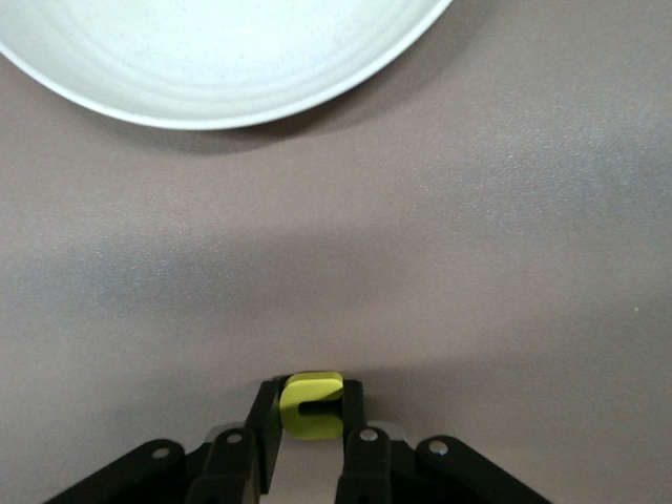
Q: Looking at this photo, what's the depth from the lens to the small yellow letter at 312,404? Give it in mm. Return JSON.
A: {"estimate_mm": 152}
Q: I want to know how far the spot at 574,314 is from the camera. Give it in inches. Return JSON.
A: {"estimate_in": 5.9}
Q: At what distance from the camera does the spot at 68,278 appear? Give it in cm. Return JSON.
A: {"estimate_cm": 16.6}
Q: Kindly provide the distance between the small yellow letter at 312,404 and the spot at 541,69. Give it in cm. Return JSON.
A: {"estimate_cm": 14.8}
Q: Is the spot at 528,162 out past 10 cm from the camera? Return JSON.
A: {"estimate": true}
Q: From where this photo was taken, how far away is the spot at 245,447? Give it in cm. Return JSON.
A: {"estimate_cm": 11.1}
